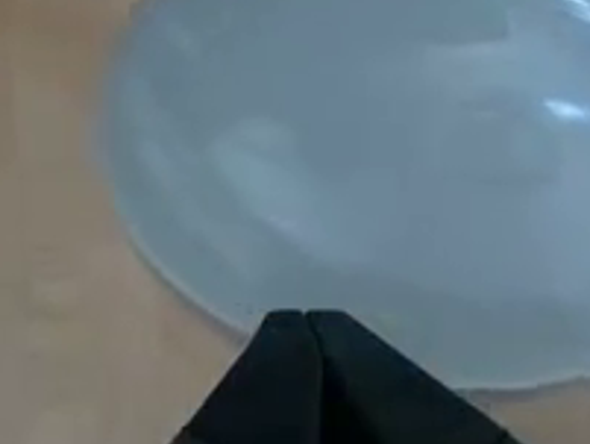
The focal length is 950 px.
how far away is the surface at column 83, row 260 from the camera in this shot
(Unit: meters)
roughly 0.325 meters

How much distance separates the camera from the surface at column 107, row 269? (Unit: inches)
roughly 12.7 inches

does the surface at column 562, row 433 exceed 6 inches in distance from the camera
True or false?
true

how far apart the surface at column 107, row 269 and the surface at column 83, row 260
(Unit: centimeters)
roughly 0.9 centimeters

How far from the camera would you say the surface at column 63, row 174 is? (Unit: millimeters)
roughly 349 millimeters

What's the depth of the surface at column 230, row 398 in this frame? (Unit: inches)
roughly 3.3 inches

